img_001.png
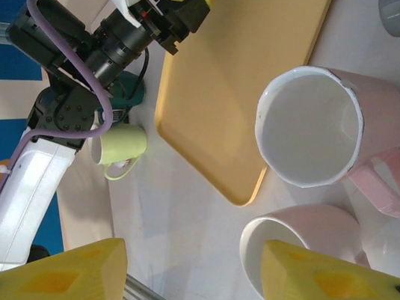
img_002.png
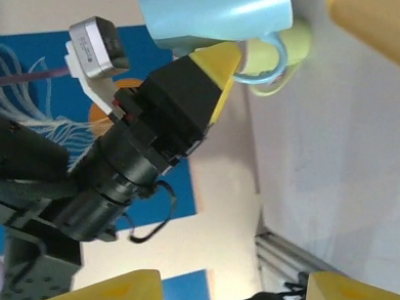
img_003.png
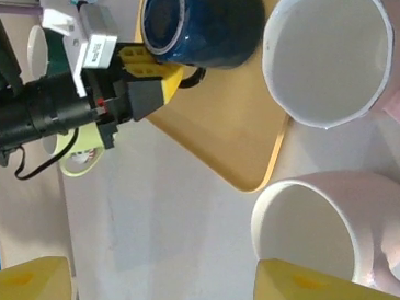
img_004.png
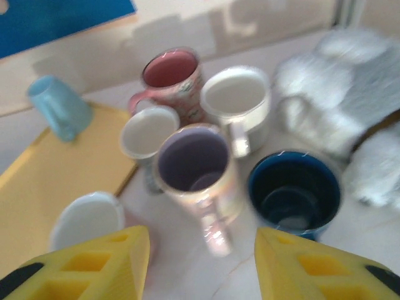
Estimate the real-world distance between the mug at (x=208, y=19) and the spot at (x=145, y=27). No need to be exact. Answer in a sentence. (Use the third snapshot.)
The Euclidean distance from the mug at (x=208, y=19) to the spot at (x=145, y=27) measures 7 cm.
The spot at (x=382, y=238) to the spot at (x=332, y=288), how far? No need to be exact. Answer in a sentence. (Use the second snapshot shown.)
The estimated distance from the spot at (x=332, y=288) to the spot at (x=382, y=238) is 45 cm.
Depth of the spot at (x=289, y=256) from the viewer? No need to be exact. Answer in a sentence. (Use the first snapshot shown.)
The camera sees the spot at (x=289, y=256) at a depth of 8 cm.
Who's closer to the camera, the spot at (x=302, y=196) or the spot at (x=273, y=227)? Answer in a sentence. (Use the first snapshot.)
Checking the spot at (x=302, y=196) against the spot at (x=273, y=227), the one with less depth is the spot at (x=273, y=227).
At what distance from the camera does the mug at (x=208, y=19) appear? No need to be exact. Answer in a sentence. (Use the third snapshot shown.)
The mug at (x=208, y=19) sits 37 cm from the camera.
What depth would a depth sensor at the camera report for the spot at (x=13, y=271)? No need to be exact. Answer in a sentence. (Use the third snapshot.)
The range from the camera to the spot at (x=13, y=271) is 8 cm.
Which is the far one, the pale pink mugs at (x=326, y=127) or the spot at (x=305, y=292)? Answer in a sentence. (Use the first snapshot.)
Of the pale pink mugs at (x=326, y=127) and the spot at (x=305, y=292), the more remote from the camera is the pale pink mugs at (x=326, y=127).
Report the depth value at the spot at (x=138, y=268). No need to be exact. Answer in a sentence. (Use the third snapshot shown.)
The depth at the spot at (x=138, y=268) is 66 cm.
